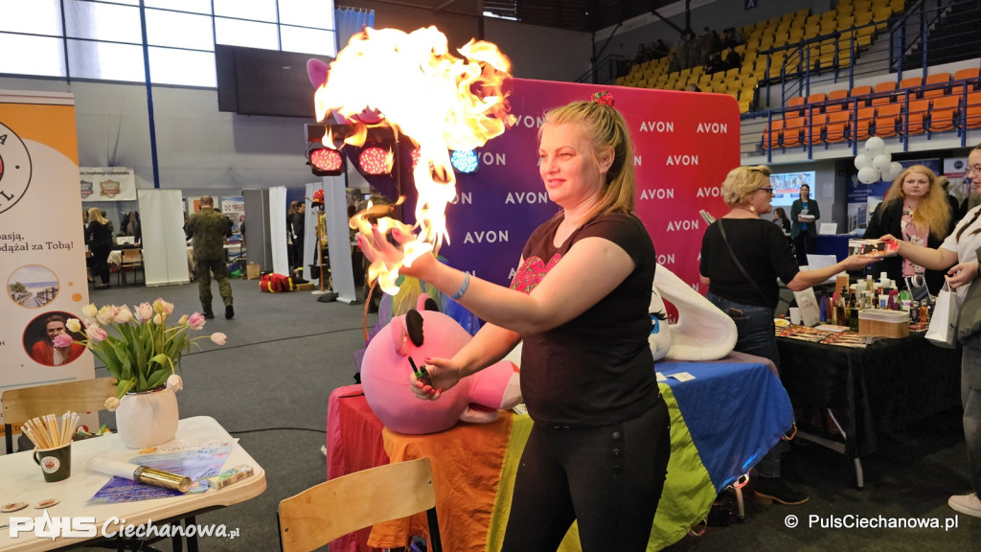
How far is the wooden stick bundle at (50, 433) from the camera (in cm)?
181.2
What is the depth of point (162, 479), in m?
1.732
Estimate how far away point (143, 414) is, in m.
2.025
